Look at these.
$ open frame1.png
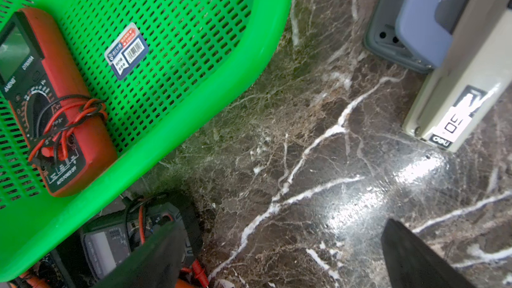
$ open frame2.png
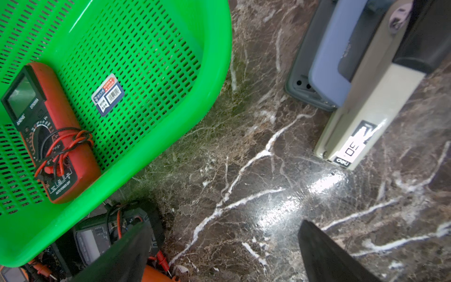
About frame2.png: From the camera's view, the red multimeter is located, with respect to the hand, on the left.
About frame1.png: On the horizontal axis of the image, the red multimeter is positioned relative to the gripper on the left.
